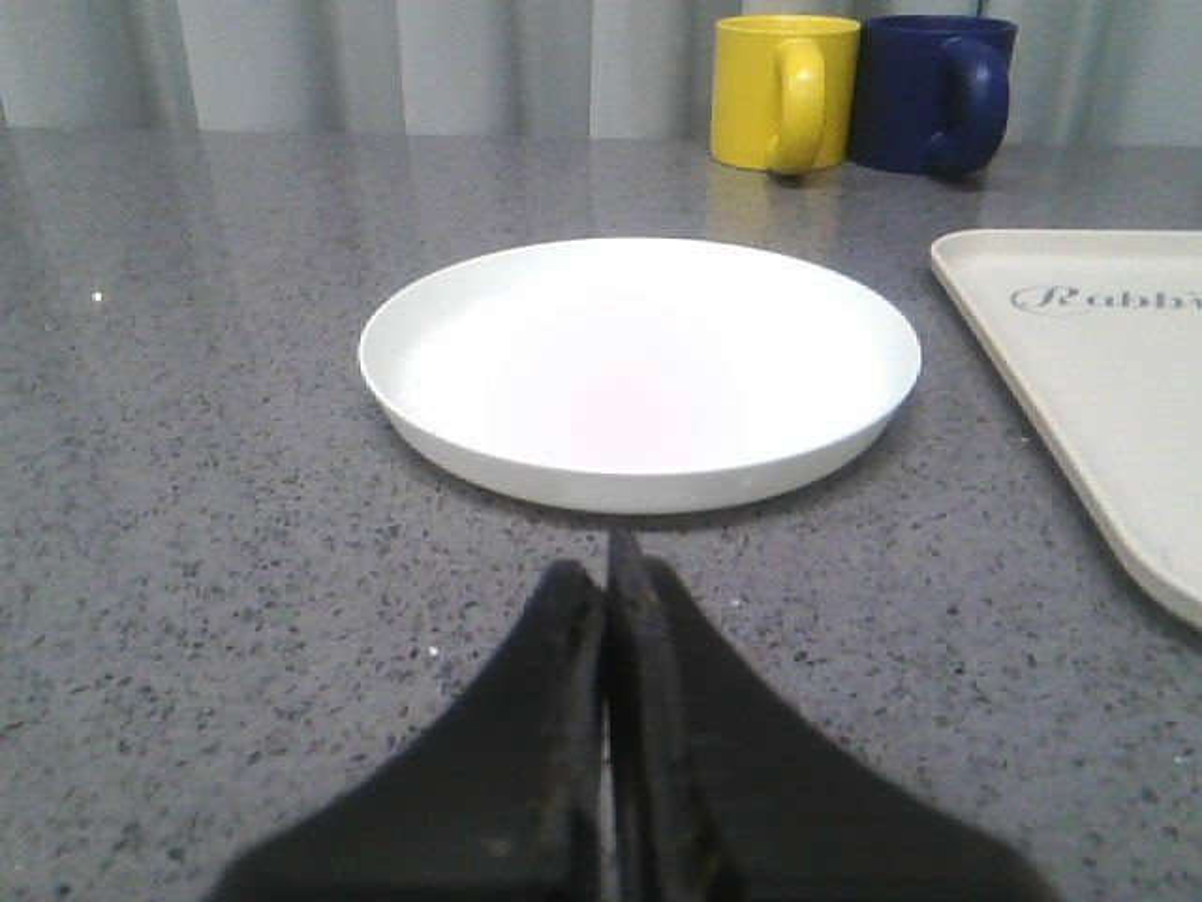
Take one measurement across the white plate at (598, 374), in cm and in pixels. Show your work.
Real size ≈ 17.0 cm
Edge pixels: (363, 375), (915, 375)
Size in pixels = 915 − 363 = 552 px
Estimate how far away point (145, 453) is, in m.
0.280
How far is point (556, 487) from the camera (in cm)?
24.4
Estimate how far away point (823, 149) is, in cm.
56.7
